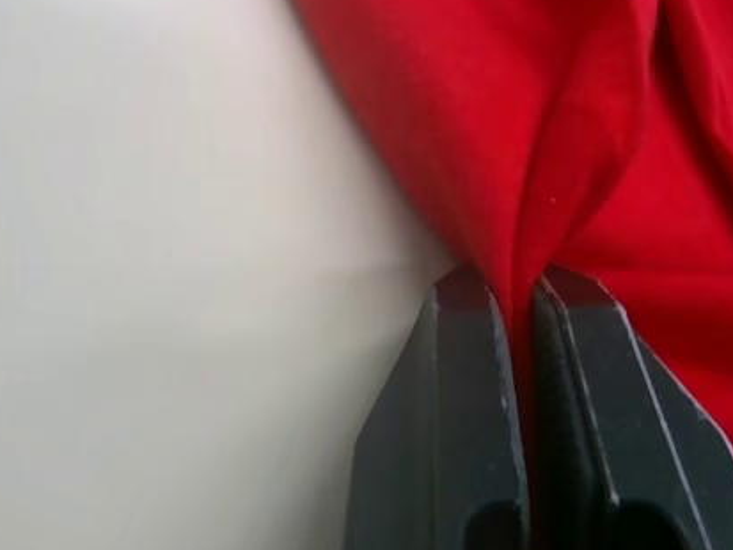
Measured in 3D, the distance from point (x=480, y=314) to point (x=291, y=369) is 2.9 cm.
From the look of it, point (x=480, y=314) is 7.3 cm from the camera.
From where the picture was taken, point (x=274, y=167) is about 10.6 cm away.
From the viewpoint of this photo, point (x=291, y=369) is 9.1 cm away.
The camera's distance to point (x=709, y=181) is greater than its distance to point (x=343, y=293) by 2.1 cm.
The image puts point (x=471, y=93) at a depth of 10.0 cm.
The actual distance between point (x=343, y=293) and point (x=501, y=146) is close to 3.0 cm.
